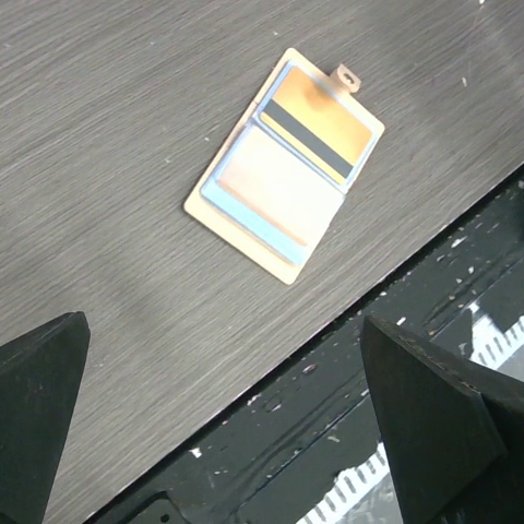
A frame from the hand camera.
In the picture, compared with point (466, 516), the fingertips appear higher.
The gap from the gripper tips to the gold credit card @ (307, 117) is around 10.3 inches.
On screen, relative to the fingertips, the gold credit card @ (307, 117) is higher.
